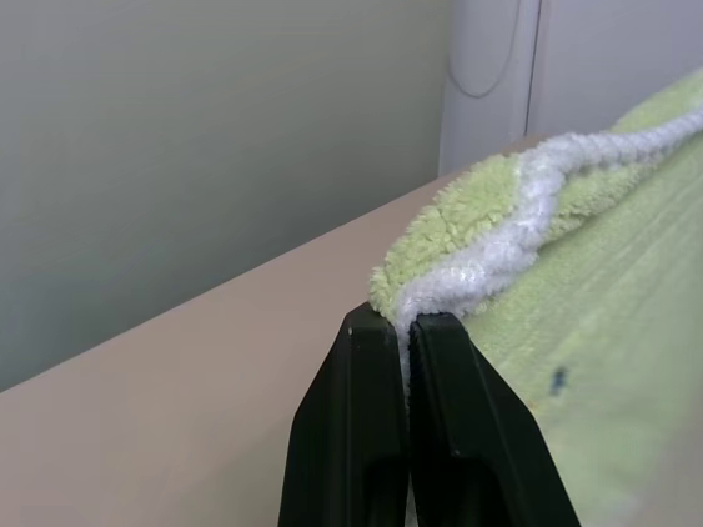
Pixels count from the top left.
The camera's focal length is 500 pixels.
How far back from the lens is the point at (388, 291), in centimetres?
8.9 cm or so.

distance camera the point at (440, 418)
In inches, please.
2.5 in from the camera.

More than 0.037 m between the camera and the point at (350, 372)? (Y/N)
Y

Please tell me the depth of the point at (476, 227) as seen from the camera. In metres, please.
The depth is 0.093 m.

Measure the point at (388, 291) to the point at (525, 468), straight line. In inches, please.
Best guess: 1.5 in.

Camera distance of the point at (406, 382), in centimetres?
7.9 cm.

